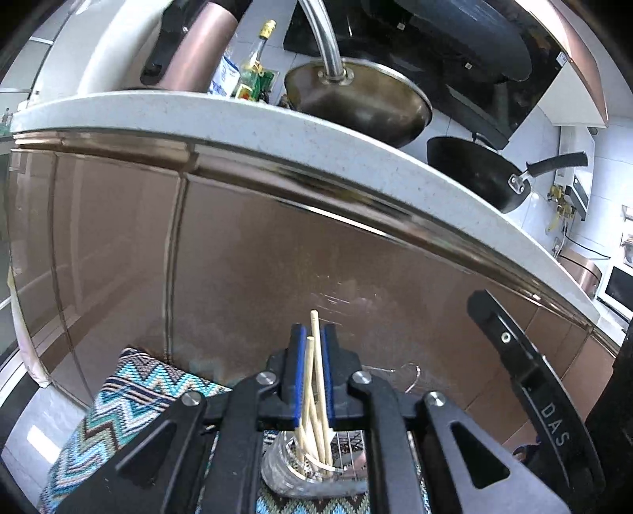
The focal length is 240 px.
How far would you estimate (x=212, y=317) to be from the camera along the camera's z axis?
0.859ft

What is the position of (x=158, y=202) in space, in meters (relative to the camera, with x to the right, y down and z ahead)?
(-0.162, -0.067, 0.210)

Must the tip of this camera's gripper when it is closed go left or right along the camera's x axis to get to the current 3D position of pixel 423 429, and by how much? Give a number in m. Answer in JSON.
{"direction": "right", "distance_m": 0.035}

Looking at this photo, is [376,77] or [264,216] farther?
[376,77]

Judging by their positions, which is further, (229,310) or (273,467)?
(229,310)

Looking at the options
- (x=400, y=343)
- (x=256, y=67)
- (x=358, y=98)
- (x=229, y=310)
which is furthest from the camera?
(x=256, y=67)

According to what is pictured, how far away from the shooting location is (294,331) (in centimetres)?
11.3

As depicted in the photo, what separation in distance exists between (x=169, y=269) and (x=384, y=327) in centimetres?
25.8

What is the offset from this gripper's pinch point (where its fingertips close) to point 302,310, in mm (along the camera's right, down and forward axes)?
(-12, 13, 131)

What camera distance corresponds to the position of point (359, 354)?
29.0 cm

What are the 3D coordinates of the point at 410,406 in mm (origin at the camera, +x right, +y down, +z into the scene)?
(33, 47, 67)

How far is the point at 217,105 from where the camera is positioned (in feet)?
0.57

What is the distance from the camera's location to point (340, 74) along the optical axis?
29.5 cm

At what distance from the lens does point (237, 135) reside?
187 millimetres

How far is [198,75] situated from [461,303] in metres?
0.48

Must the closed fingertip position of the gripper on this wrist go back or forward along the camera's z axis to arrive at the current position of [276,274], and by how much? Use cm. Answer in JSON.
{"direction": "forward", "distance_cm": 11.5}

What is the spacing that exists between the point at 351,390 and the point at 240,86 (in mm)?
602

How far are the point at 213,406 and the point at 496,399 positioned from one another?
25.42 inches

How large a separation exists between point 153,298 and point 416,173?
324 mm

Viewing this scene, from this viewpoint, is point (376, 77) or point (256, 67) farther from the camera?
point (256, 67)

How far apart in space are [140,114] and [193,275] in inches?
7.47

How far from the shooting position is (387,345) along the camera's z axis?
0.29 m

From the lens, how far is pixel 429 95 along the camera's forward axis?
605 mm

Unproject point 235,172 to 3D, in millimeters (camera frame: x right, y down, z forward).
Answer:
(-72, -87, 206)

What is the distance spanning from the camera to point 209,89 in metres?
0.28

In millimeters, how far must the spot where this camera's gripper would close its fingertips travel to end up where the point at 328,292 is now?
126

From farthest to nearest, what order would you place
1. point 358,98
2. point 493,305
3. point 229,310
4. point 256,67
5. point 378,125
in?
point 256,67, point 378,125, point 358,98, point 229,310, point 493,305
